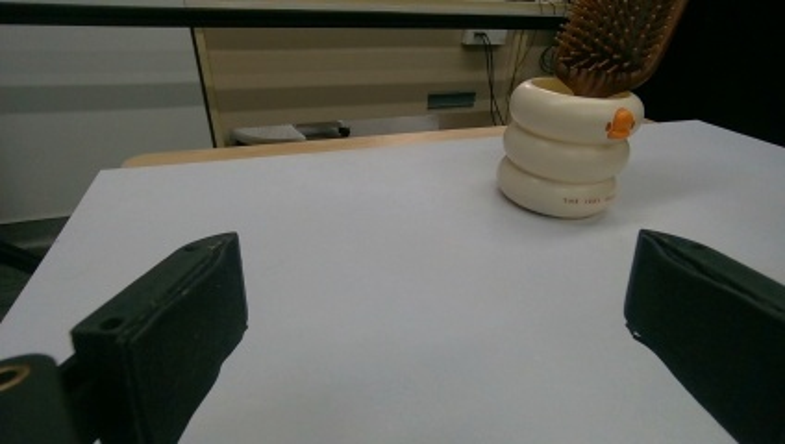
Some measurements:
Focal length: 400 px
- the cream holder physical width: 9.7 cm.
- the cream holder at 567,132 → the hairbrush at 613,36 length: 8.9 cm.
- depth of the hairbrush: 30.8 cm.
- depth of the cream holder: 29.6 cm.
